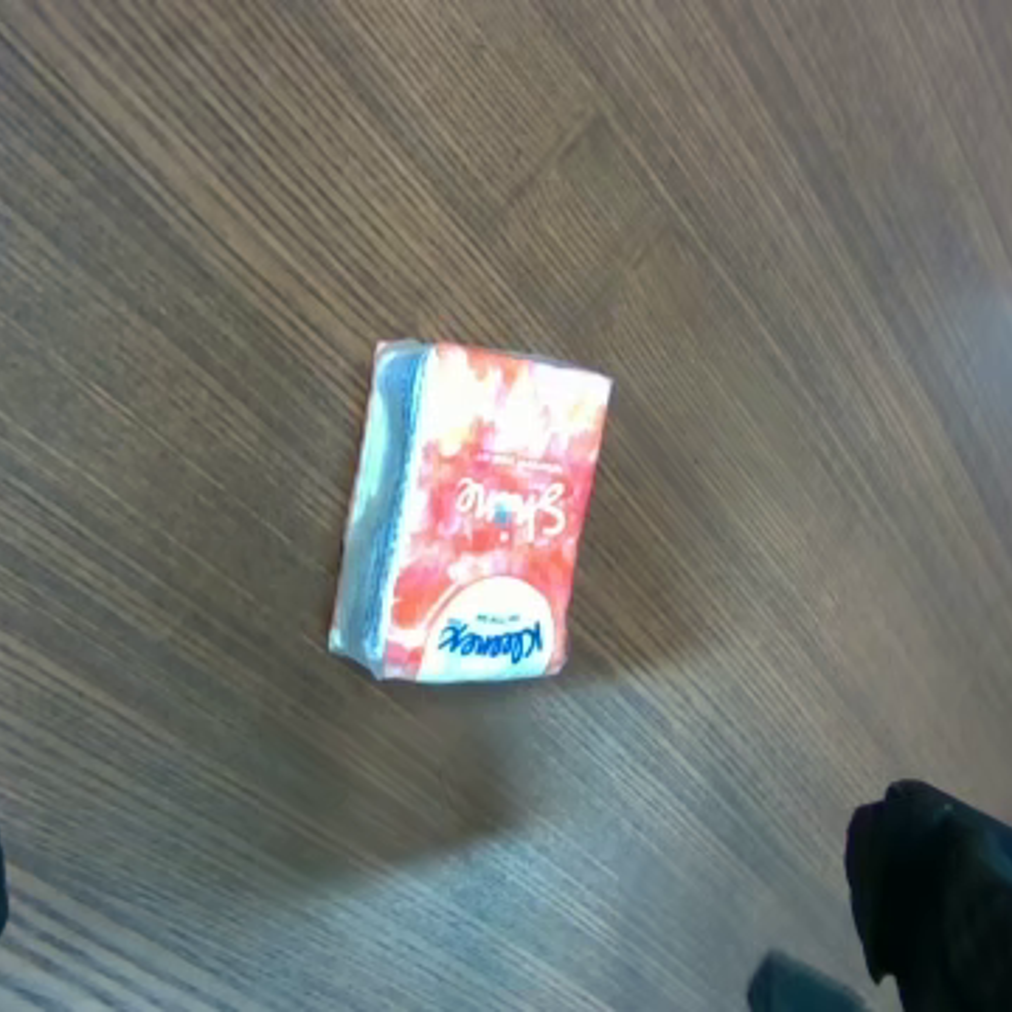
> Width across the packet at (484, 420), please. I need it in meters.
0.054 metres
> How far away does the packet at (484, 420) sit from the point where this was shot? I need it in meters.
0.199 metres
